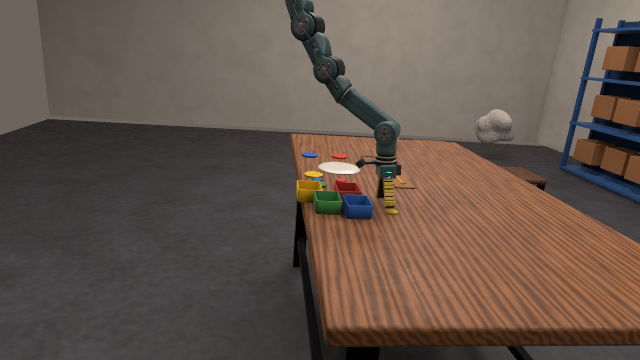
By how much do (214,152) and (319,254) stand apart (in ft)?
13.996

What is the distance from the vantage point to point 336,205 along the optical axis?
4.317ft

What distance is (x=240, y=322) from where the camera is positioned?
207.2cm

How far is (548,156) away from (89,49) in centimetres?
686.7

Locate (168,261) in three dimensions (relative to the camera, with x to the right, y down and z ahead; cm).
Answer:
(-90.4, 48.6, 257.7)

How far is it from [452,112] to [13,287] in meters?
6.354

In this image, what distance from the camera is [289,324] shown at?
208.6 centimetres

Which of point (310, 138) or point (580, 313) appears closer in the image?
point (580, 313)

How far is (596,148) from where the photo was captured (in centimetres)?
509.2

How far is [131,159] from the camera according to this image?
4.573 m

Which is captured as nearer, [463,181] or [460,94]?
[463,181]

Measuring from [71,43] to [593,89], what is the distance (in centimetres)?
746.4

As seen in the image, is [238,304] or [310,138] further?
[310,138]

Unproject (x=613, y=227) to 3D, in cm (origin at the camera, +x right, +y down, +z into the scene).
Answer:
(251.7, 40.7, 370.5)

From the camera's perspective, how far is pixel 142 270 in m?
2.457

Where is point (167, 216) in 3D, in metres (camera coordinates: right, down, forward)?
(-1.134, 0.271, 3.213)

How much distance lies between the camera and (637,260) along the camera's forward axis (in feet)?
3.857

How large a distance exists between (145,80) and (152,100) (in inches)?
11.97

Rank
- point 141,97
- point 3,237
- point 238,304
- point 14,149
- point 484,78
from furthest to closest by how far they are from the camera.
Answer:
point 484,78 → point 141,97 → point 14,149 → point 3,237 → point 238,304

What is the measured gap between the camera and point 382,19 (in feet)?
21.401

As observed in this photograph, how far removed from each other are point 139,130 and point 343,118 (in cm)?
303.8

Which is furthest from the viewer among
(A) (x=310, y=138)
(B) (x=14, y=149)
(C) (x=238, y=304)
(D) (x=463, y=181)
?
(B) (x=14, y=149)

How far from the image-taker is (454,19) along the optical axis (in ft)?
21.753
